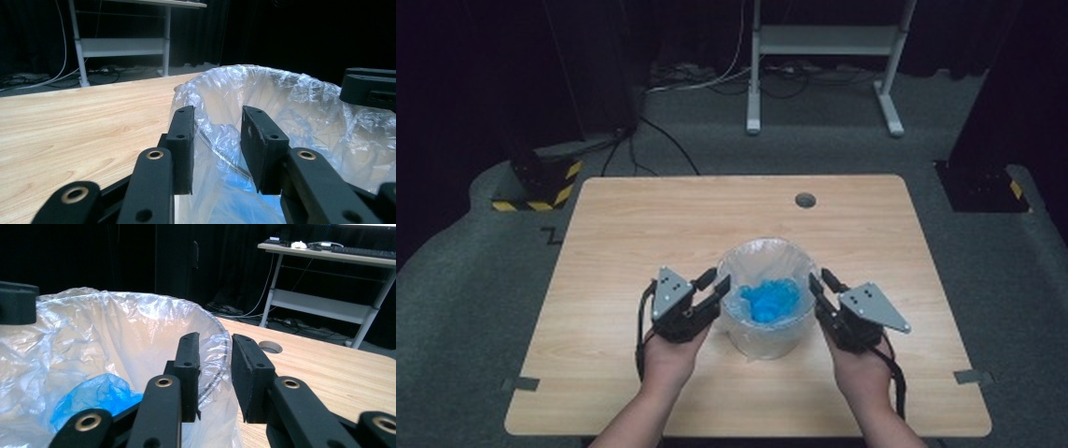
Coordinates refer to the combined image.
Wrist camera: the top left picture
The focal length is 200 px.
> Tell me the distance from the camera to pixel (198, 53). Reply in plain English.
Pixel (198, 53) sits 245.3 centimeters from the camera.
> I want to know how far pixel (164, 89) is from the camera. Reply in plain English.
Relative to the camera, pixel (164, 89) sits at a depth of 48.1 centimeters.
> Give the depth of pixel (383, 171) relative to the camera. Reply in plain English.
In this image, the depth of pixel (383, 171) is roughly 17.2 centimeters.
> What's the range from the camera to pixel (374, 99)? Reply in plain English.
The depth at pixel (374, 99) is 16.2 centimeters.
> What is the true 3D distance from pixel (53, 186) to pixel (198, 53)? Reply in plain English.
The distance of pixel (53, 186) from pixel (198, 53) is about 236.2 centimeters.
> Estimate how far from the lens pixel (53, 186) is. Reply in plain English.
Pixel (53, 186) is at a depth of 23.8 centimeters.
> What distance separates pixel (229, 58) from the camera? Reply in plain English.
Pixel (229, 58) sits 157.5 centimeters from the camera.
